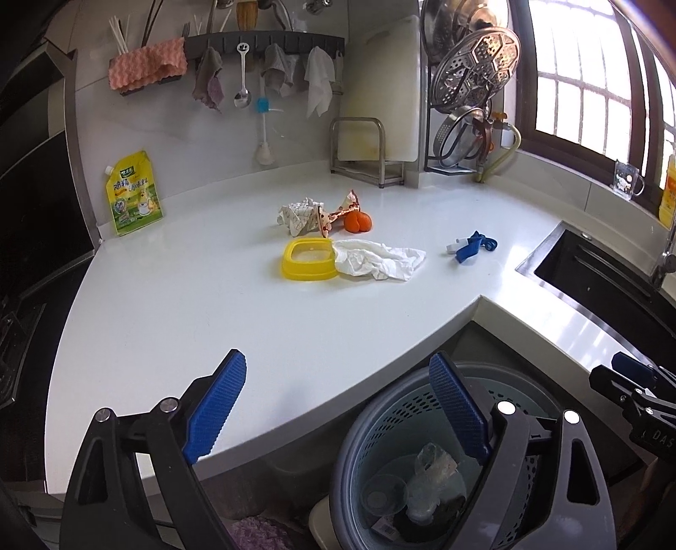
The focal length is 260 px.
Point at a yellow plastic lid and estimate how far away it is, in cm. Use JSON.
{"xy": [317, 260], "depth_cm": 30.2}
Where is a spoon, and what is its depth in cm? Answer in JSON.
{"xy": [243, 98], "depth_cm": 45.4}
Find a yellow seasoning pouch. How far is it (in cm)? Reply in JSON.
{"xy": [130, 188], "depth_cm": 42.0}
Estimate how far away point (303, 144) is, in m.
0.641
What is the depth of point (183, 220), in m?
0.466
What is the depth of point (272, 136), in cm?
58.2
